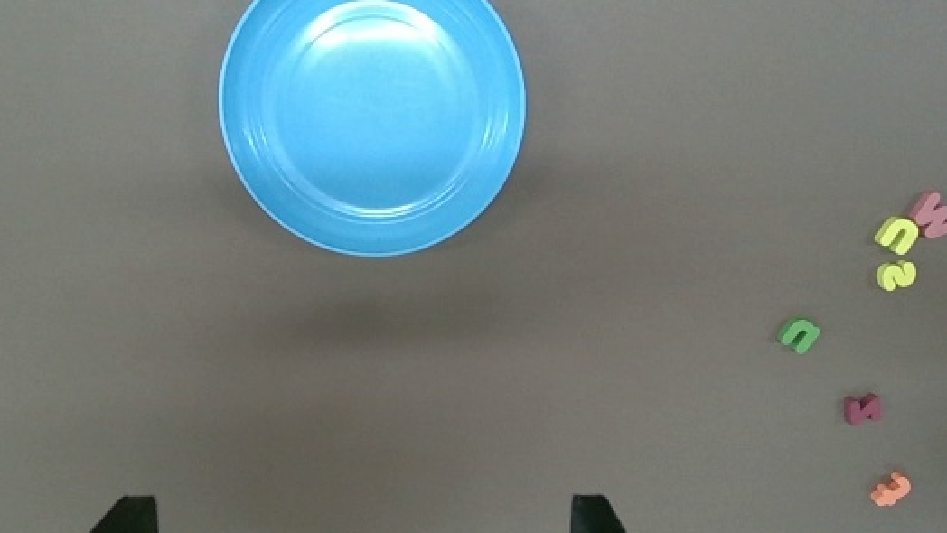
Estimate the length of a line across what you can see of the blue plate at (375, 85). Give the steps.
True size ≈ 19.7 cm
Edges: (219, 102), (525, 102)
Apparent size = 525 - 219 = 306 px
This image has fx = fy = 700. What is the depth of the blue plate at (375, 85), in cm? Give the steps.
Distance = focal length × true size / apparent size = 700 × 19.7 / 306 = 45.1 cm
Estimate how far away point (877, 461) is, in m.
0.560
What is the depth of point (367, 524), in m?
0.566
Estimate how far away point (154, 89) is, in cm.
47.0
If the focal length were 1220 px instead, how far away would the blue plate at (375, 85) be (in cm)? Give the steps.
Distance = focal length × true size / apparent size = 1220 × 19.7 / 306 = 78.5 cm
